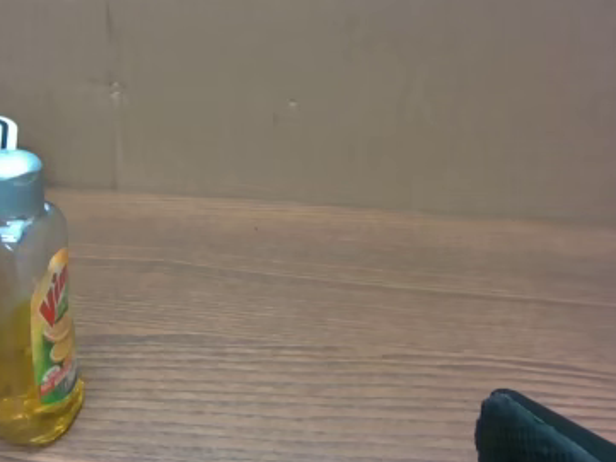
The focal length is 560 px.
point (261, 321) z-depth:
0.430 m.
lens-to-point (272, 300) distance:
0.458 m.
point (367, 67) camera distance:
0.574 m.
real distance point (383, 370) to point (92, 101):
0.410 m.
additional distance point (383, 370) beyond point (11, 283):
0.143 m.
distance from point (272, 300) to point (393, 292):
0.107 m.
lens-to-point (393, 292) distance:
0.493 m.
point (11, 283) to point (367, 67) straight line:
0.425 m.
